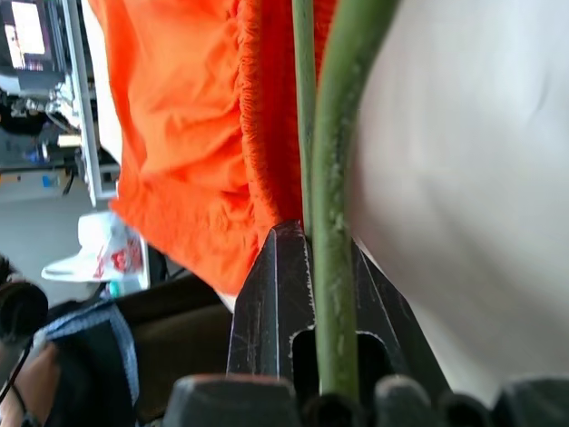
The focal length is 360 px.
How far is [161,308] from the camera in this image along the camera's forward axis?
87.9 centimetres

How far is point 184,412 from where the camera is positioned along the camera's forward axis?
0.147ft

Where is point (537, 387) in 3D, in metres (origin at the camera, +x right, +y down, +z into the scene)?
(0.034, 0.023, 0.048)

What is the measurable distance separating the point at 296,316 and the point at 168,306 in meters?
0.898

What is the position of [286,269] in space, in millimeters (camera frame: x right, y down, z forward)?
(0, 11, 69)

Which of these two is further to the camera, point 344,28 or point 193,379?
point 344,28

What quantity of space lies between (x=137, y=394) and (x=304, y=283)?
0.896 metres

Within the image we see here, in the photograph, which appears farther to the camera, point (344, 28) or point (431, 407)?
point (344, 28)

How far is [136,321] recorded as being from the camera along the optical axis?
860 mm

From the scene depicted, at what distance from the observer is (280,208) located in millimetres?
95

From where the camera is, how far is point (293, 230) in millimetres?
81

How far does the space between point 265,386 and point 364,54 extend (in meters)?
0.067

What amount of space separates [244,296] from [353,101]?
47mm

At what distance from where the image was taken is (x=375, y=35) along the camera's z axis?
75 mm

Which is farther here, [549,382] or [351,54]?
[351,54]

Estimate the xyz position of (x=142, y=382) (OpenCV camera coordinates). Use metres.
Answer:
(-0.325, 0.385, 0.810)

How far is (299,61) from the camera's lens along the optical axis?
0.267ft

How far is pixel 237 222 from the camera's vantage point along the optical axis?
0.420 ft

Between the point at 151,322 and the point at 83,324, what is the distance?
0.496ft

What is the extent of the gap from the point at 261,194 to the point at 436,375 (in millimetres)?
57

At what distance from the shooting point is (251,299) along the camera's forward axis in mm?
66
